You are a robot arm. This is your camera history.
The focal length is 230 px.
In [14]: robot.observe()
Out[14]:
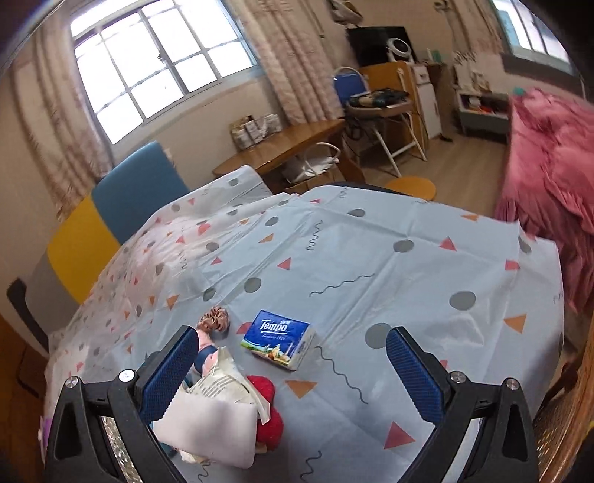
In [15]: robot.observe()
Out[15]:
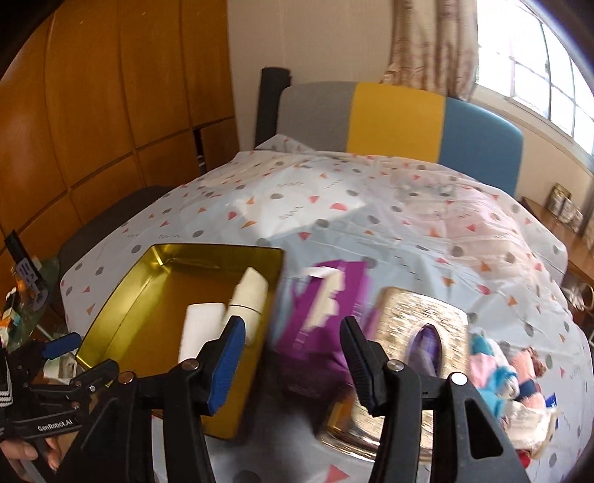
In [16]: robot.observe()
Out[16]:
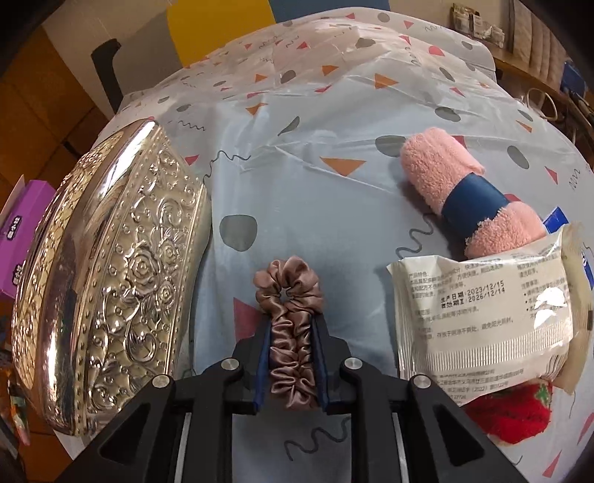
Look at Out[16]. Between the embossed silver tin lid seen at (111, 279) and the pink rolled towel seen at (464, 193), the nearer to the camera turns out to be the embossed silver tin lid.
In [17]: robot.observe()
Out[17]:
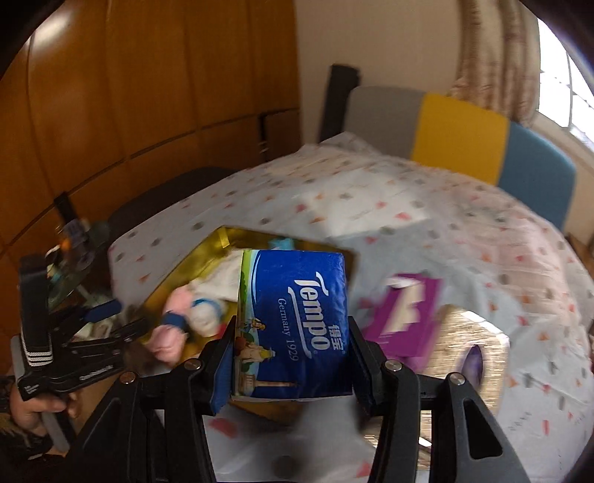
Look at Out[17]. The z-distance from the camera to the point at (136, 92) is 59.4 centimeters.
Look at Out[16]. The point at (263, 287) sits 11.3 centimeters from the camera.
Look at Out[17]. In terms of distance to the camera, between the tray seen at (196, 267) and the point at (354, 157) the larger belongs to the point at (354, 157).
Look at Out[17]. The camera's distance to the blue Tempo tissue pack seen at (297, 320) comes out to 9.8 centimeters.
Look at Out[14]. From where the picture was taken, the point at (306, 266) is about 33.9 centimeters away.
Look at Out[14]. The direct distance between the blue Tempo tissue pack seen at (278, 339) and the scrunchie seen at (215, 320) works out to 10.3 centimeters.
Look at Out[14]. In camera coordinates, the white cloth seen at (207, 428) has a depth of 13.7 centimeters.
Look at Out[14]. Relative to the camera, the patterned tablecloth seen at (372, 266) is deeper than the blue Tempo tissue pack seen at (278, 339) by 5.0 centimeters.
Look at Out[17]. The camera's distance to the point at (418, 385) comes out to 6.3 centimeters.
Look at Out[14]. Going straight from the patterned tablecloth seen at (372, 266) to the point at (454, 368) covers 16.6 centimeters.
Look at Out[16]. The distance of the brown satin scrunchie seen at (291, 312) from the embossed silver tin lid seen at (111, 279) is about 8.5 centimeters.
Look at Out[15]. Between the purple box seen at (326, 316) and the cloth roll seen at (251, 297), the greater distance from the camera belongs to the cloth roll.
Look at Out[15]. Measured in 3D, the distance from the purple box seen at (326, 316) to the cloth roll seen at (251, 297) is 15.6 centimeters.
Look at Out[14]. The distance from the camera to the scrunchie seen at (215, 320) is 28.6 centimeters.
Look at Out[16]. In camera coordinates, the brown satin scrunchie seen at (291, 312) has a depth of 10.9 centimeters.
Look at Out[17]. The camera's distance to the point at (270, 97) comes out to 110.7 centimeters.
